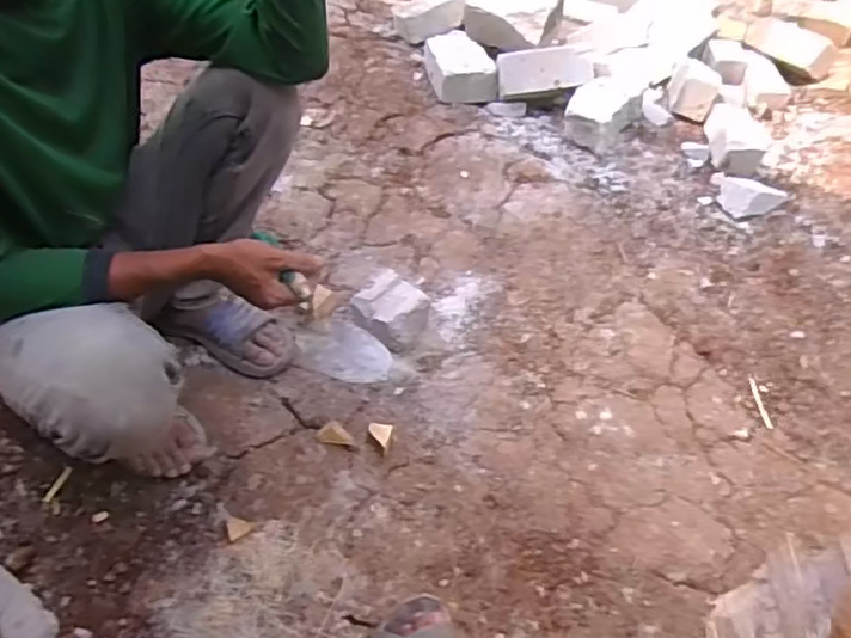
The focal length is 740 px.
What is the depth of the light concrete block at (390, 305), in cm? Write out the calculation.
Opposite edges: (360, 289), (420, 337)
True span ~ 12.9 cm
Apparent span = sqrt((420 - 360)**2 + (337 - 289)**2) = 77 px
Distance from the camera = focal length * true span / apparent span = 740 * 12.9 / 77 = 124.0 cm
